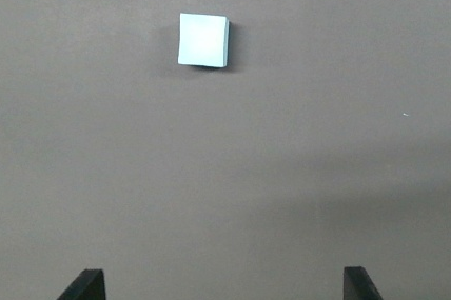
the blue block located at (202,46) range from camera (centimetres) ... 50.9
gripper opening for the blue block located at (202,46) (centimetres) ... 5.8
